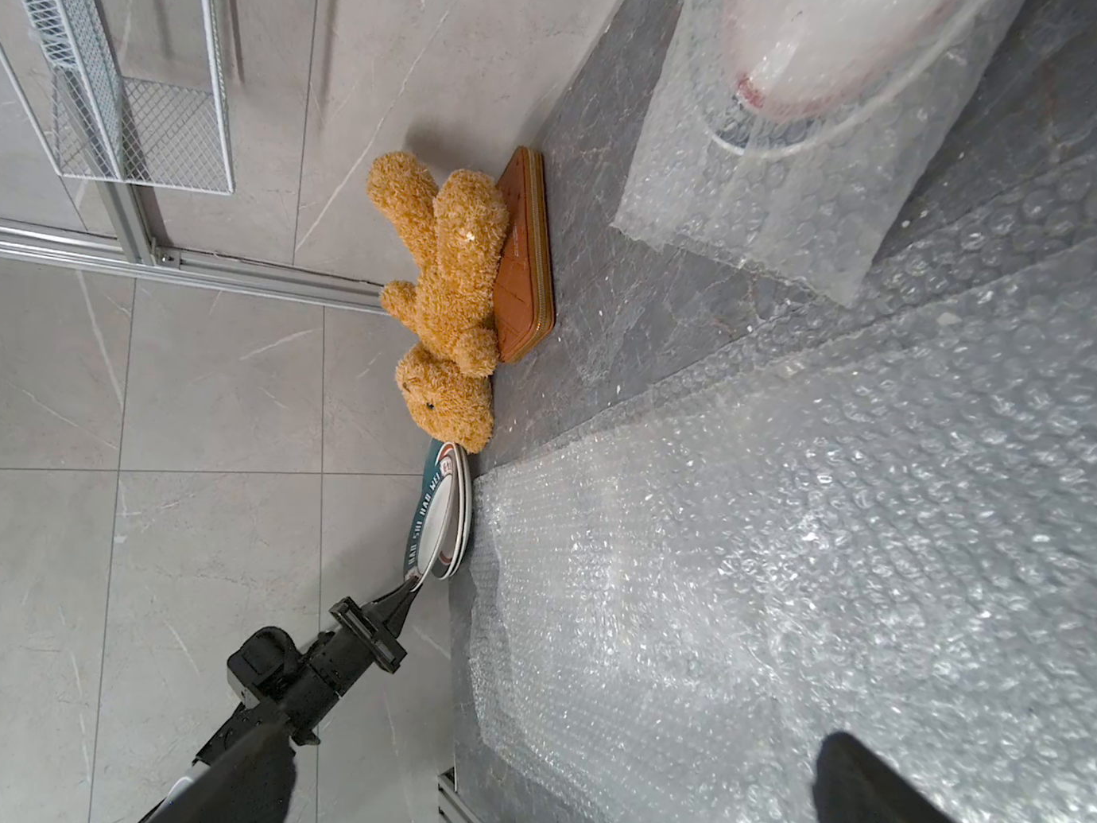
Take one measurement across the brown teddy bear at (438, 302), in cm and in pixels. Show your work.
Physical span ~ 26.6 cm
Edges: (438, 188), (438, 438)
Apparent span = 438 - 188 = 250 px
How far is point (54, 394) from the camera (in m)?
0.696
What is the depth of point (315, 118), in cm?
57.4
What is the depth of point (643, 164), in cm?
33.8
